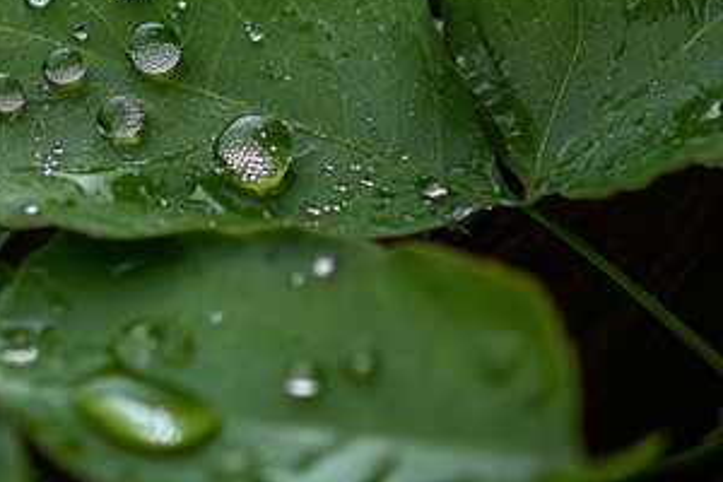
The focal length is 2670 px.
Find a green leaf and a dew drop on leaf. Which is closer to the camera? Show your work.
Green leaf: pixel (157, 56), depth ≈ 28.0 cm
Dew drop on leaf: pixel (145, 415), depth ≈ 24.1 cm
Comparison: 24.1 < 28.0
Answer: dew drop on leaf
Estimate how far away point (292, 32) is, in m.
0.281
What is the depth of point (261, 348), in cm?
24.7
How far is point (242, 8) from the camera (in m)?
0.281
